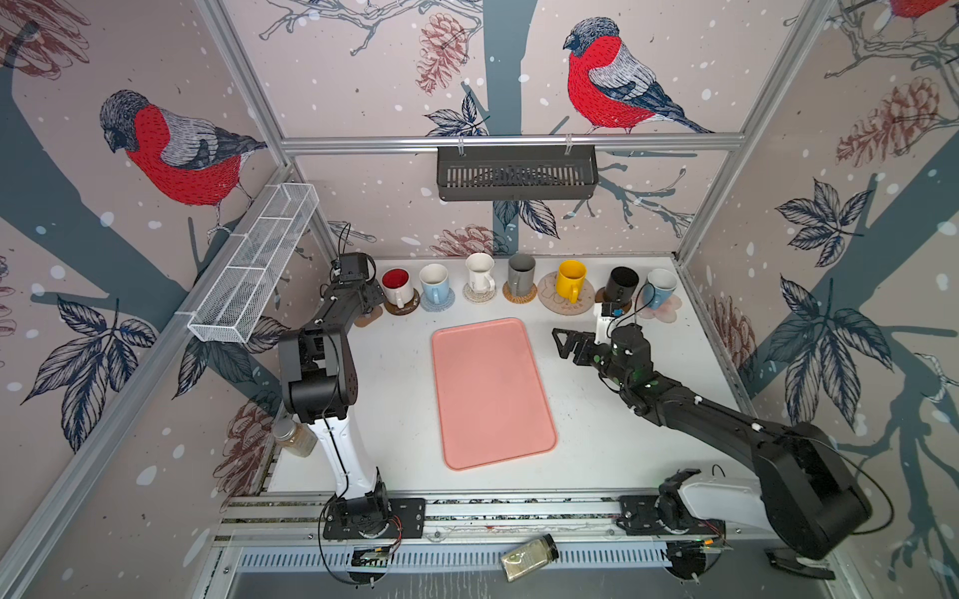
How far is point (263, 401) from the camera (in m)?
0.886
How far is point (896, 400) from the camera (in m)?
0.595
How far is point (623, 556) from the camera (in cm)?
70.6
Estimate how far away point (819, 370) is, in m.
0.736
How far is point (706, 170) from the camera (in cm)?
103.8
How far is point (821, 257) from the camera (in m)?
0.723
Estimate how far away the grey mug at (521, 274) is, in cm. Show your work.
Actual span ≈ 13.0 cm
Edge pixels: (521, 253), (521, 296)
Span in the image = 296 − 253 = 43 px
Focal length ≈ 360 px
Distance from the camera = focal length × actual span ÷ span in the image = 360 × 13.0 ÷ 43 = 108.8 cm
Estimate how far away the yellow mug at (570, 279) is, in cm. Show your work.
Actual span ≈ 12.3 cm
Edge pixels: (568, 299), (573, 259)
Span in the image = √((573 − 568)² + (299 − 259)²) = 40 px
Distance from the camera = focal length × actual span ÷ span in the image = 360 × 12.3 ÷ 40 = 110.7 cm
